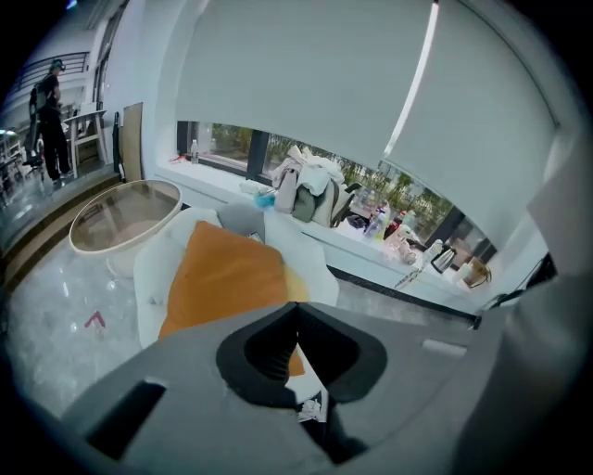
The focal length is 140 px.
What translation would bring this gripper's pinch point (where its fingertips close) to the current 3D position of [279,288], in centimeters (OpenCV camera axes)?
(-6.8, 13.6, 35.8)

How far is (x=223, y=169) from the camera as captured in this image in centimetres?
109.3

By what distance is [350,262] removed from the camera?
0.934 m

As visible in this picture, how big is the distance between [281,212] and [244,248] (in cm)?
37.4

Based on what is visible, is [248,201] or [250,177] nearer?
[248,201]

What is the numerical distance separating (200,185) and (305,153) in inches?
33.47

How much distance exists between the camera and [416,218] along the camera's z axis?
106.9 centimetres

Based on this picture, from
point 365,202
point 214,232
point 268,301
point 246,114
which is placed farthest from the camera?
point 365,202

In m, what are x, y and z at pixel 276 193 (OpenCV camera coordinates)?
(-0.129, -0.269, 0.884)

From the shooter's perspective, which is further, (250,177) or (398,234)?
(250,177)

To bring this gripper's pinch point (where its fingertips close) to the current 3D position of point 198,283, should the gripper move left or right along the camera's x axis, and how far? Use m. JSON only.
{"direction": "left", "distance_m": 0.271}

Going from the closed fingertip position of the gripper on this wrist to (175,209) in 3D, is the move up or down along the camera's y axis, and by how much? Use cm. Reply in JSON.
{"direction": "up", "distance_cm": 16.3}

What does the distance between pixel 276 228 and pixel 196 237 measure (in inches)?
16.63

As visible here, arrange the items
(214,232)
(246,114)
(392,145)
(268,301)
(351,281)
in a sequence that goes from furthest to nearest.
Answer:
1. (351,281)
2. (246,114)
3. (392,145)
4. (214,232)
5. (268,301)

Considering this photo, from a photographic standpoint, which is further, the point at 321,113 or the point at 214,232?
the point at 321,113

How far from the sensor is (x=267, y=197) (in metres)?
0.846

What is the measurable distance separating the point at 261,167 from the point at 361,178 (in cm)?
83.0

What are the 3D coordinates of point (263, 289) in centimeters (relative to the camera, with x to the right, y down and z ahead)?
(-10.4, 17.5, 42.1)

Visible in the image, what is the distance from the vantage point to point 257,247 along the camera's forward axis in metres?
0.567

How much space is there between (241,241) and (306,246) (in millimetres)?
370

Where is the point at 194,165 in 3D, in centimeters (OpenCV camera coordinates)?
(-93.8, -63.6, 104.2)

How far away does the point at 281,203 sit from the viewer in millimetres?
789

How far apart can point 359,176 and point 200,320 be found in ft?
4.160

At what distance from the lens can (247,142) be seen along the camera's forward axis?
104.6cm

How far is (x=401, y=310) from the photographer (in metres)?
0.947

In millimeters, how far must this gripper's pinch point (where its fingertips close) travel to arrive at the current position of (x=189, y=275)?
378

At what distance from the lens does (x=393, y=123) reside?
1.909 ft
